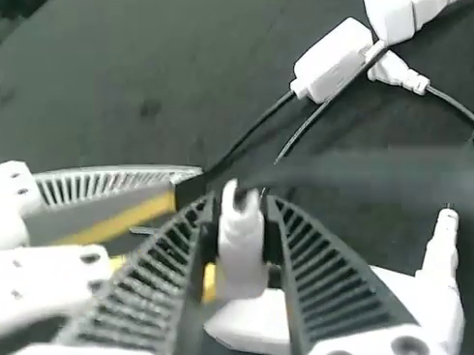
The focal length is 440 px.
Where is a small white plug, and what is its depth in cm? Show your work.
Location: (390, 70)
Edge pixels: (375, 64), (429, 80)
Span in pixels = sqrt((429 - 375)^2 + (80 - 64)^2) = 56 px
True span: about 3.1 cm
Depth = focal length * true span / span in pixels = 440 * 3.1 / 56 = 24.4 cm
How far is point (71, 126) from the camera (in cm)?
37.6
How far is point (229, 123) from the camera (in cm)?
30.0
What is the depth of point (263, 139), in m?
0.278
